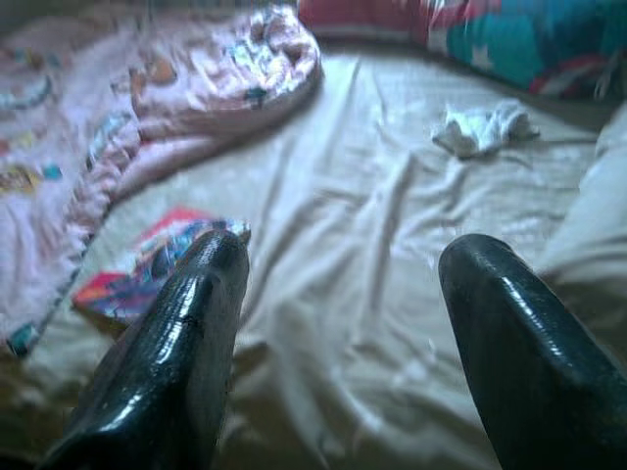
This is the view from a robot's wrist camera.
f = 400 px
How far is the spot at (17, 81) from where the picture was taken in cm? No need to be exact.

approximately 96 centimetres

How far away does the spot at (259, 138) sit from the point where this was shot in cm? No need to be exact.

approximately 78 centimetres

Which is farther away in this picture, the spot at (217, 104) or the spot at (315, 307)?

the spot at (217, 104)

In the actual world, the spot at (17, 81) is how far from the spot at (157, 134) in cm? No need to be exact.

approximately 50 centimetres

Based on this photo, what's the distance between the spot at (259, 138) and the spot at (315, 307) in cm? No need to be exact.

approximately 43 centimetres

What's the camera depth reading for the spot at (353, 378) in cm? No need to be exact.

approximately 41 centimetres

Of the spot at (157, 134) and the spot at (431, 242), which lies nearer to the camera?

the spot at (431, 242)

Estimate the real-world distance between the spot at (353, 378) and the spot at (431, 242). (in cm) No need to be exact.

approximately 23 centimetres

